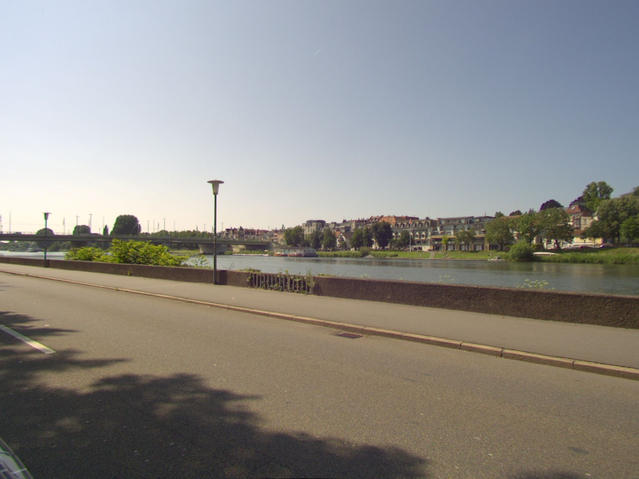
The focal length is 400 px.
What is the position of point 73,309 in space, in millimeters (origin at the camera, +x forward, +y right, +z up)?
(9280, -5879, -1631)

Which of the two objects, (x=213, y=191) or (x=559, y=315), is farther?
(x=213, y=191)

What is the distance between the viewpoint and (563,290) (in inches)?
318

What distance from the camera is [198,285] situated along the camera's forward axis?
1494cm

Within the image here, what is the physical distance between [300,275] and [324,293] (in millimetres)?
1112

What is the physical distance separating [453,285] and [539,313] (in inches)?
71.0

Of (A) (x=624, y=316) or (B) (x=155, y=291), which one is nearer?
(A) (x=624, y=316)

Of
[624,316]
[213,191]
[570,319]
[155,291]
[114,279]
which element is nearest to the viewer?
[624,316]

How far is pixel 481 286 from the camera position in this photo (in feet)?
29.6

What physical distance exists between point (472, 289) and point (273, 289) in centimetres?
645

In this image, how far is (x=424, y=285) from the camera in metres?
9.84

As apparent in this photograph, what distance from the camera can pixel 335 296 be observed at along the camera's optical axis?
11.6 metres

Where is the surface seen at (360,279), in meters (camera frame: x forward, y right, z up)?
(11.05, 1.11, -1.07)

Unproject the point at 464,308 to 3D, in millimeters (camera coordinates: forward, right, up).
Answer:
(9225, 3285, -1527)

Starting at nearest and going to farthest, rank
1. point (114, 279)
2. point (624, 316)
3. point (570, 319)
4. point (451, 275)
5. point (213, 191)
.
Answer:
point (624, 316), point (570, 319), point (451, 275), point (213, 191), point (114, 279)

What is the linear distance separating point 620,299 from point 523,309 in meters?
1.62

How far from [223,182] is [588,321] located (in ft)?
40.0

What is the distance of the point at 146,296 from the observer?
1246cm

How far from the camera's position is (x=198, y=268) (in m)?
19.1

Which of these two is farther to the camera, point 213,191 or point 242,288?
point 213,191

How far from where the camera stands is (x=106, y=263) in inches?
994

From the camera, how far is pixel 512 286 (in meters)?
8.78

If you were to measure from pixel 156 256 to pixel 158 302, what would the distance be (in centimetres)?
1064
